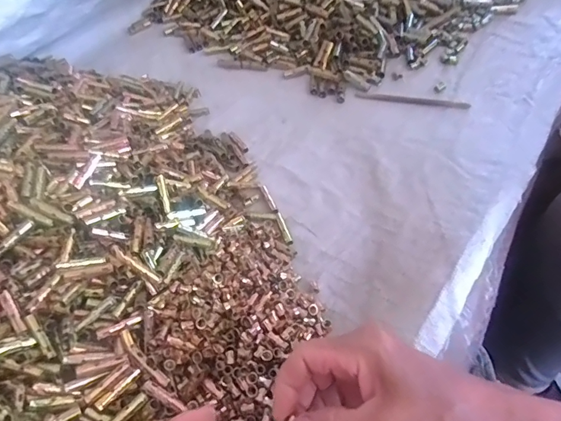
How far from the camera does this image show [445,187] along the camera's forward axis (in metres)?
0.46

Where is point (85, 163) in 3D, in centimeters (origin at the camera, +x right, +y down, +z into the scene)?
(-19.2, -4.6, 42.5)

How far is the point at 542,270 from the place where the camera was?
0.51 metres

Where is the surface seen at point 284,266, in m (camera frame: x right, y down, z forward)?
(0.004, 0.055, 0.422)

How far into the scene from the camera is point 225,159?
0.52 metres

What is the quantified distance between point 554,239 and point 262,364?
352mm

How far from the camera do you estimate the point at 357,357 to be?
25.2 centimetres

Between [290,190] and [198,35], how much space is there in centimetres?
37.4

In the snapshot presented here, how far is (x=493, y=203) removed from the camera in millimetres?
429

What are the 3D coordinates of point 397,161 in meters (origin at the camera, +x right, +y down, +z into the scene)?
(0.133, -0.056, 0.492)

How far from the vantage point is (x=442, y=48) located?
0.62 meters

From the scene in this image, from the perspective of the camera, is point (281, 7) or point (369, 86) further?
point (281, 7)

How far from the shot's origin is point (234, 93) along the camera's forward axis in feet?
2.03

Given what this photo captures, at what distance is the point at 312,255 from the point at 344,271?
3.6 centimetres

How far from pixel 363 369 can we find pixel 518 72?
0.50 m

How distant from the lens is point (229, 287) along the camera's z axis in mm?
399

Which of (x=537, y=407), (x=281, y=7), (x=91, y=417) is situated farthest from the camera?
(x=281, y=7)

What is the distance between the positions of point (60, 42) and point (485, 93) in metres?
0.64

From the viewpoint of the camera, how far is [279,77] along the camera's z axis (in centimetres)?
62.8

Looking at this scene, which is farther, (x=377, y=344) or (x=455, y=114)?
(x=455, y=114)

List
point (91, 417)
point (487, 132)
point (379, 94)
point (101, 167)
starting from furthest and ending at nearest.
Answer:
point (379, 94), point (487, 132), point (101, 167), point (91, 417)

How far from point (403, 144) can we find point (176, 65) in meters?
0.39
